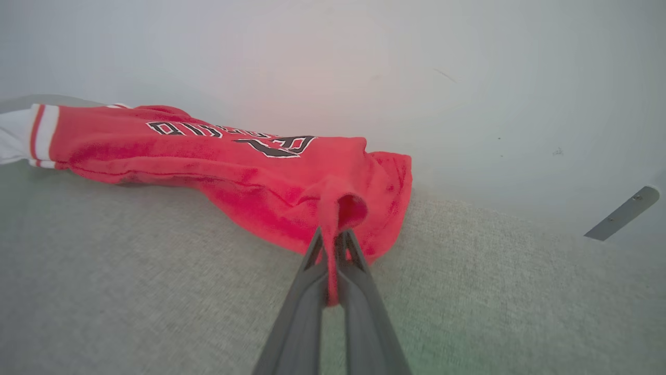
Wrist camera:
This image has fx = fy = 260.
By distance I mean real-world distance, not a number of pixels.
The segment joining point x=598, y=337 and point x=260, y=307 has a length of 20.6 cm.
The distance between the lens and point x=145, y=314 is 15.0 cm.
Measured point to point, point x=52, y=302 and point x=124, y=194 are 9.3 cm apart.
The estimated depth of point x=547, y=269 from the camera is 18.0 cm.
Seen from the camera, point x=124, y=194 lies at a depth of 21.7 cm.
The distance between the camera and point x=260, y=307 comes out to 15.5 cm.
